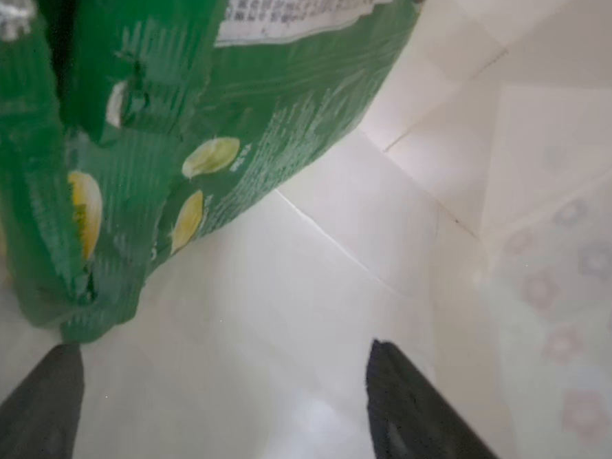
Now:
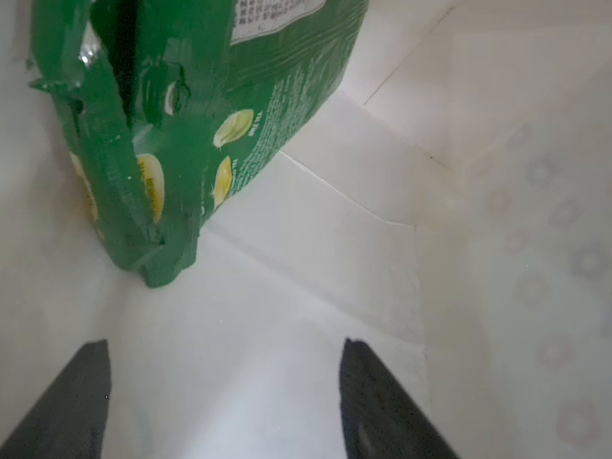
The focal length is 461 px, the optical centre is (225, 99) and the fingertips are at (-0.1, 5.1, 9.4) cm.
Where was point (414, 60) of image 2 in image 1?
[452, 107]
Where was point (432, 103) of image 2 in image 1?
[466, 158]
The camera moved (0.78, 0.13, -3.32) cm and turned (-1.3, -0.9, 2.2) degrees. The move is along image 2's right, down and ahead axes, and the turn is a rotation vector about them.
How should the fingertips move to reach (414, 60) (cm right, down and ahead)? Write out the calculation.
Match in image 1: (452, 107)
Lens distortion: small
With the camera's turn undone = (452, 107) rotated by (1.3, 0.9, -2.2) degrees = (461, 88)
Shift in x = 461 - 414 = 47 px
Pixels from centre = 461 - 225 = 236 px
Depth = (focal length * move right - pixels from centre * move ahead) / shift = (461 * 0.78 - 236 * (-3.32)) / 47 = (359.58 - (-783.52)) / 47 = 1143.1 / 47 = 24.3 cm
Right of the camera ~ 10.0 cm
Down from the camera ~ -1.9 cm
Offset = (right, down, depth) - fingertips = (10.0, -1.9, 24.3) - (-0.1, 5.1, 9.4) = (10.1, -7.0, 14.9) cm
Would closing now pinch that exact spot? no
